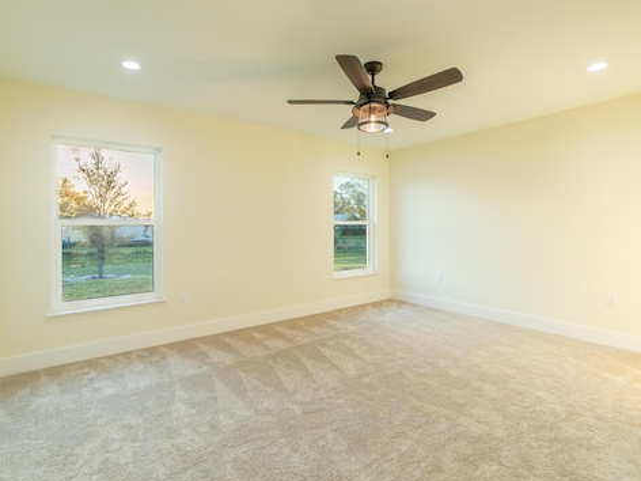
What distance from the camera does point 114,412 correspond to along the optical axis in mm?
2400

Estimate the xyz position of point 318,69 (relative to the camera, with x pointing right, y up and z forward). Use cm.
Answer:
(-2, 136, 267)

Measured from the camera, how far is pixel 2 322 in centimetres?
296

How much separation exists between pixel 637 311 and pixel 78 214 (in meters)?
5.50

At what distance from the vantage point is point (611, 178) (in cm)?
344

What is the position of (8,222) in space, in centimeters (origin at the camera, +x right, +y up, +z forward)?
(-262, 16, 295)

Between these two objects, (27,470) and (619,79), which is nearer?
(27,470)

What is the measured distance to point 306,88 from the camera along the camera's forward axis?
3.06 meters

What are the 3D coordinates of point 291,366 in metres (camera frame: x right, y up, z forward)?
(-0.25, -1.09, 3.11)

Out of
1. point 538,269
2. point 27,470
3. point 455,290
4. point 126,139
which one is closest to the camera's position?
point 27,470

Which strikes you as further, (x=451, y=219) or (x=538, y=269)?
(x=451, y=219)

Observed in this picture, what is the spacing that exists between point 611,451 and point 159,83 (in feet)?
13.4

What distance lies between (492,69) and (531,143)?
174 cm

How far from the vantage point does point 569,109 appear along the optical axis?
3.65 metres

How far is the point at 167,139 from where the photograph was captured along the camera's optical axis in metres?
3.65

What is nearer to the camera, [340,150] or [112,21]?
[112,21]

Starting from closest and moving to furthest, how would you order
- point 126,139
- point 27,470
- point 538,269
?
1. point 27,470
2. point 126,139
3. point 538,269

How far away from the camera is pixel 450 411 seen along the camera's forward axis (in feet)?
7.74

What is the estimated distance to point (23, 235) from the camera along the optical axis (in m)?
3.02

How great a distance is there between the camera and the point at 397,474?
5.85 ft

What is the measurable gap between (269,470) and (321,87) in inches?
111

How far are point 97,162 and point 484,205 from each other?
4510 millimetres

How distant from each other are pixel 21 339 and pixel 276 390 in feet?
7.44
